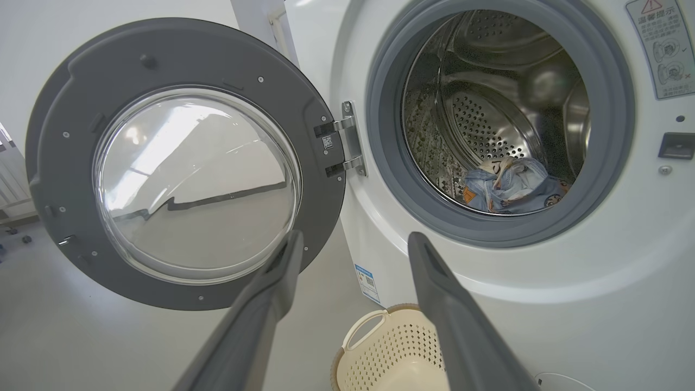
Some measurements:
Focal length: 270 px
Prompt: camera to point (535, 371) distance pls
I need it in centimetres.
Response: Approx. 39.2 centimetres.

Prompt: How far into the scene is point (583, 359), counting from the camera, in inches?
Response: Approx. 12.8 inches.

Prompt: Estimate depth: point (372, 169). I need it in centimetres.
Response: Approx. 49.5 centimetres.

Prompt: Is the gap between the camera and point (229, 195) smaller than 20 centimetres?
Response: No.

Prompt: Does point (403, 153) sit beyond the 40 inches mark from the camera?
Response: No.

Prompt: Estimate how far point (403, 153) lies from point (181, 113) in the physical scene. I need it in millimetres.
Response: Approx. 356 millimetres.

